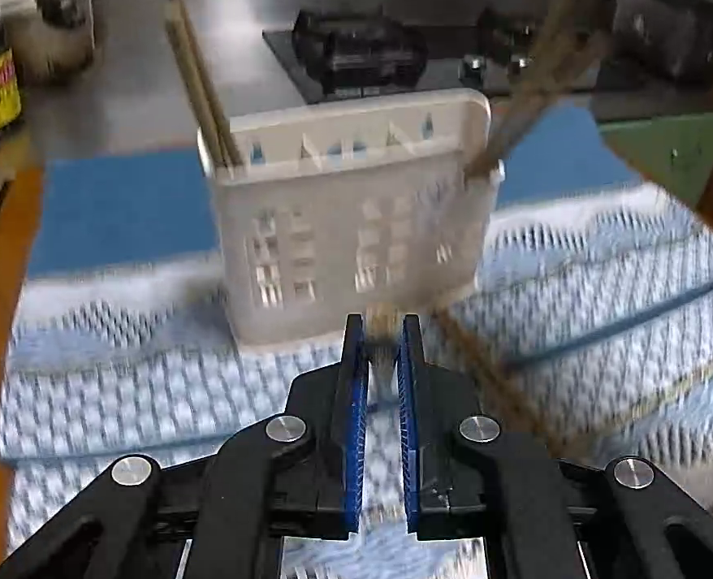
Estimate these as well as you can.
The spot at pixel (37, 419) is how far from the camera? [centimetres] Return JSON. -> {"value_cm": 27.6}
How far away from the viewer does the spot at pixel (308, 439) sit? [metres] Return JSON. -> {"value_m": 0.083}
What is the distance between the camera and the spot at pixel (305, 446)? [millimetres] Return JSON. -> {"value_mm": 82}
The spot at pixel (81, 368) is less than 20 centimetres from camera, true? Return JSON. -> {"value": false}
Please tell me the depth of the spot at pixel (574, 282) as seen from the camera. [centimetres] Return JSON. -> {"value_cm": 39.9}
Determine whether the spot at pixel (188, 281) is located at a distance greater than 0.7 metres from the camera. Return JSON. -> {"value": false}
